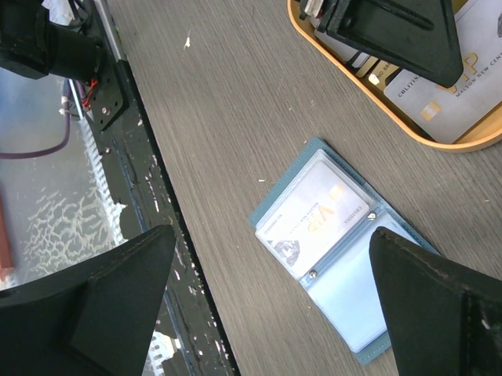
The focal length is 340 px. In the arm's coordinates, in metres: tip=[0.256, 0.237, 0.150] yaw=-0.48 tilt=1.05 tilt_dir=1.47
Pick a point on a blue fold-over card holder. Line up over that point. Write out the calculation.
Blue fold-over card holder: pixel (318, 215)
Going straight down, the gripper lands at: (361, 224)
Gap right in the image ≈ -0.034 m
Gap up in the image ≈ 0.007 m
Image right, in the arm's axes = (cos(yaw), sin(yaw)) = (cos(-0.48), sin(-0.48)) = (0.887, -0.462)
Image up, in the arm's axes = (-sin(yaw), cos(yaw)) = (0.462, 0.887)
Move = gap right × image right + gap up × image up = -0.034 × (0.887, -0.462) + 0.007 × (0.462, 0.887) = (-0.027, 0.022) m
Target = tip + move = (0.256, 0.237) + (-0.027, 0.022) = (0.229, 0.259) m
Distance to move = √((-0.027)² + 0.022²) = 0.035 m
Lined up before the move (within 0.02 m)? 0.035 ≥ 0.02, so no
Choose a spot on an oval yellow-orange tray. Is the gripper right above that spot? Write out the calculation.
Oval yellow-orange tray: pixel (498, 121)
Going straight down, the gripper lands at: (361, 224)
Gap right in the image ≈ 0.090 m
Gap up in the image ≈ 0.068 m
Image right, in the arm's axes = (cos(yaw), sin(yaw)) = (cos(-0.48), sin(-0.48)) = (0.887, -0.462)
Image up, in the arm's axes = (-sin(yaw), cos(yaw)) = (0.462, 0.887)
Move = gap right × image right + gap up × image up = 0.090 × (0.887, -0.462) + 0.068 × (0.462, 0.887) = (0.111, 0.019) m
Target = tip + move = (0.256, 0.237) + (0.111, 0.019) = (0.367, 0.256) m
Distance to move = √(0.111² + 0.019²) = 0.113 m
Lined up (within 0.02 m)? 0.113 ≥ 0.02, so no
